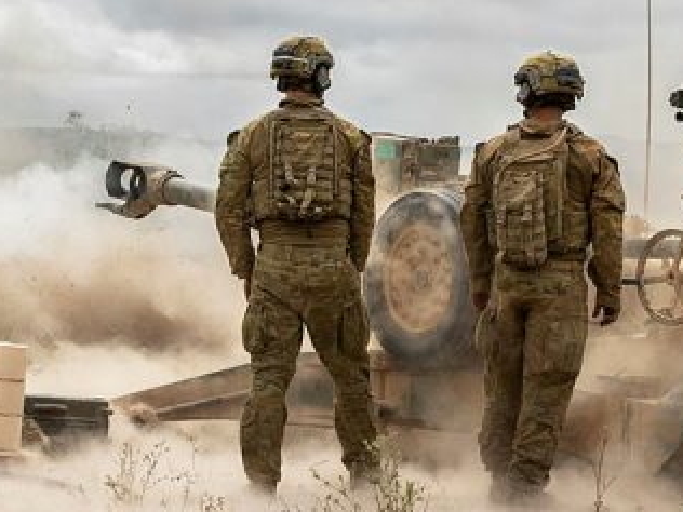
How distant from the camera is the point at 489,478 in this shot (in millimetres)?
8509

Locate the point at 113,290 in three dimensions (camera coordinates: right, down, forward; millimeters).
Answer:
(-2385, 362, 17204)

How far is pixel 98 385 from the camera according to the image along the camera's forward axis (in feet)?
47.3

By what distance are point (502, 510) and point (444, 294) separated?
167 centimetres

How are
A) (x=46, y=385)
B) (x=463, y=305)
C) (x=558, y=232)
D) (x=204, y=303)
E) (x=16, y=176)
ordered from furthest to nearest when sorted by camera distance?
1. (x=16, y=176)
2. (x=204, y=303)
3. (x=46, y=385)
4. (x=463, y=305)
5. (x=558, y=232)

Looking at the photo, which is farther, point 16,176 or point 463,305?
point 16,176

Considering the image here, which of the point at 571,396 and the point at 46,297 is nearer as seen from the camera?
the point at 571,396

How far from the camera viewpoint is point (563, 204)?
741 cm

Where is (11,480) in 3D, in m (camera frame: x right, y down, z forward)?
(-1.53, 1.04, 7.59)

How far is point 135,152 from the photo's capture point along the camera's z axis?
25.4 metres

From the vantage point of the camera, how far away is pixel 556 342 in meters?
7.41

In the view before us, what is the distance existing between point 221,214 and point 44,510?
1598mm

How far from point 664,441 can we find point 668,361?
1.34 metres

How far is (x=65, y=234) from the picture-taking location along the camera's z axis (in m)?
18.2

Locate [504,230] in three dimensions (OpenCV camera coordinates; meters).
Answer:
(0.73, -0.12, 7.46)

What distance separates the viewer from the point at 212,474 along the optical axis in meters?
8.62

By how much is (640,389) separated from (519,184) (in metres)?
1.61

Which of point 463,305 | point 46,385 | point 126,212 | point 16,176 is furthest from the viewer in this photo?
point 16,176

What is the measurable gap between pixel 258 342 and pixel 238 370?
2.51 metres

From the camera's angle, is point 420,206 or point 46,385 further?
point 46,385

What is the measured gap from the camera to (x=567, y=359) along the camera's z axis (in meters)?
7.40

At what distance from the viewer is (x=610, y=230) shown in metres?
7.49

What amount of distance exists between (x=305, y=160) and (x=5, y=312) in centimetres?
1031
